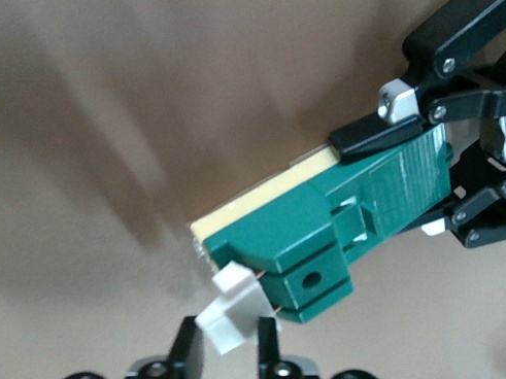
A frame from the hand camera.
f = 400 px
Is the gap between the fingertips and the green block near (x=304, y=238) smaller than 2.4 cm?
no

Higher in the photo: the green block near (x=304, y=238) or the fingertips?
the green block near (x=304, y=238)

